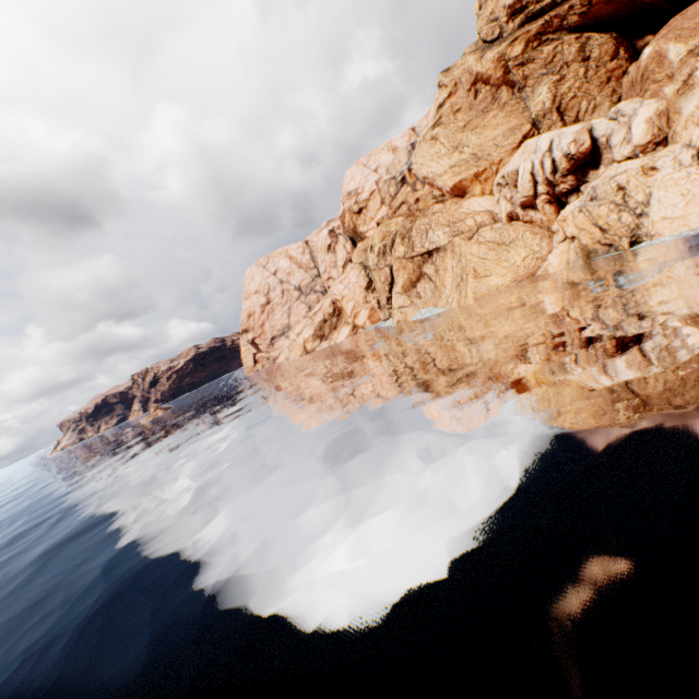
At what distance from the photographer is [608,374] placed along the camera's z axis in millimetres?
12188

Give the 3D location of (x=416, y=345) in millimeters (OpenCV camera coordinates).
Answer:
(5952, -339, 30969)

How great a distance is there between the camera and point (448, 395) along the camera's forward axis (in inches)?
658

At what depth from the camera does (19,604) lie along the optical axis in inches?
622

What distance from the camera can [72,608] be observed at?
13.2m

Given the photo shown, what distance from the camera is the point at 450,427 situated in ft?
44.6

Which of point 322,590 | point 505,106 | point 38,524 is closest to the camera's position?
point 322,590

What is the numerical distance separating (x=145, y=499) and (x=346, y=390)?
15.2m

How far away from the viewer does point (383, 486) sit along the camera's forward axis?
1176 centimetres

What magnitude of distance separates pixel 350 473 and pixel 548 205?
3881 centimetres

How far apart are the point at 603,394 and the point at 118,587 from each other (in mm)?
18552

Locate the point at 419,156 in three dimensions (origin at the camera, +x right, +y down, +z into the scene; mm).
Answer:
(10670, -29198, 52938)

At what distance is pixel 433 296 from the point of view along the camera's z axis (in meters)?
48.0

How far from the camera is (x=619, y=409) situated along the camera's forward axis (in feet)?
33.1

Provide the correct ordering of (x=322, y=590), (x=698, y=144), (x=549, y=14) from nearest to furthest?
(x=322, y=590) → (x=698, y=144) → (x=549, y=14)

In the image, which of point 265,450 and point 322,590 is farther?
point 265,450

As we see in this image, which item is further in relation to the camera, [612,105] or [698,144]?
[612,105]

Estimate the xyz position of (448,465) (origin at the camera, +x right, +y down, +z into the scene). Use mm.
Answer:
(3166, 3726, 11195)

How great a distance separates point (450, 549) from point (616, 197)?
3433cm

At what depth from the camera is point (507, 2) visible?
35469 millimetres

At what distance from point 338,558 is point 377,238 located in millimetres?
51622

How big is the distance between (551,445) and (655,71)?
37184 millimetres

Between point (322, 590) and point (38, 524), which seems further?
point (38, 524)
